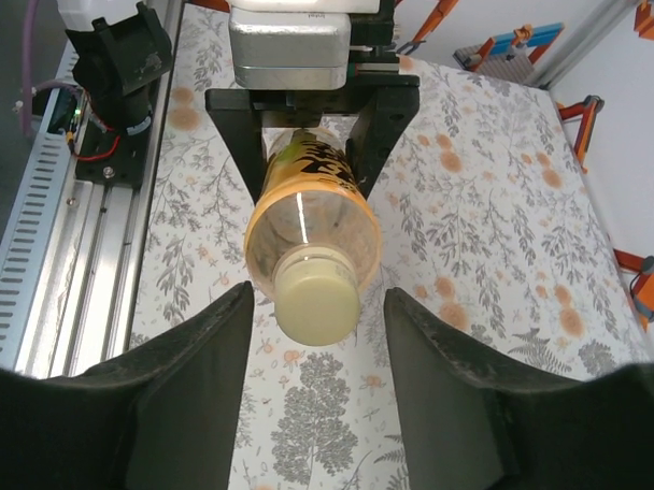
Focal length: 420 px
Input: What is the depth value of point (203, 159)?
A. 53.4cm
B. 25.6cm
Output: A
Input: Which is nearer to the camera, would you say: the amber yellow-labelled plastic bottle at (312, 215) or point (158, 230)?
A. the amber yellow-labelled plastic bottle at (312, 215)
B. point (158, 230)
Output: A
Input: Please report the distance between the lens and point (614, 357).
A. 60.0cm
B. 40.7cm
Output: A
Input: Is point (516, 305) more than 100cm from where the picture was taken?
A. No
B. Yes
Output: A
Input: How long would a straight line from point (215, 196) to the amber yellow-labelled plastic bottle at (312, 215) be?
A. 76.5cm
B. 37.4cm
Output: B
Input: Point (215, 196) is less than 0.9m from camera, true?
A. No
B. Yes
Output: B
